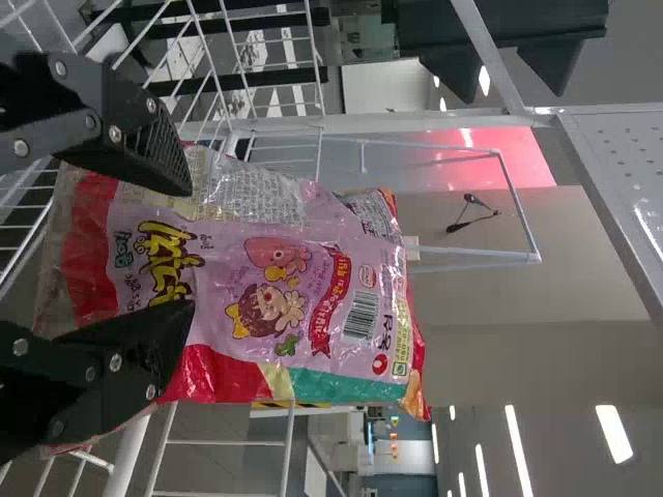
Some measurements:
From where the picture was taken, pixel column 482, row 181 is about 72.0 in away.
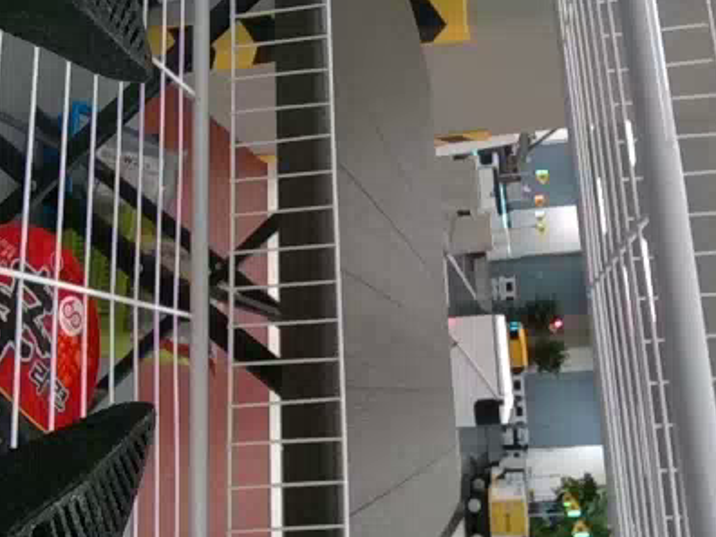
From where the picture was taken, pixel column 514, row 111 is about 82.5 in away.
